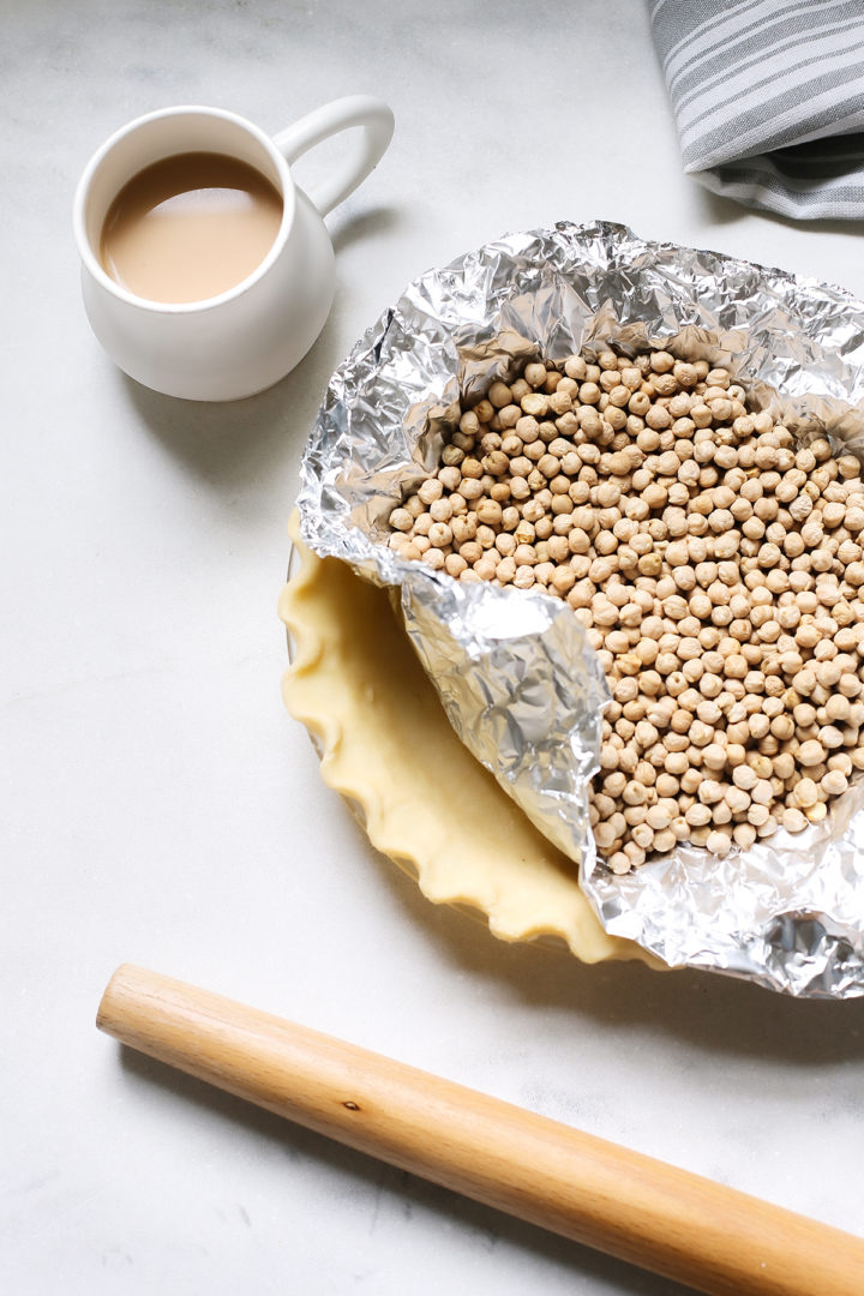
depth at the mug handle at (331,126) (cm):
61.5
the pale yellow dough at (420,768) to the white ceramic mug at (267,294) straight line (cm):
17.4
the white ceramic mug at (267,294) depth value (cm):
59.8
the pale yellow dough at (420,768) depth (cm):
61.2
the point at (3,156) depth (from camera) (cm):
68.0
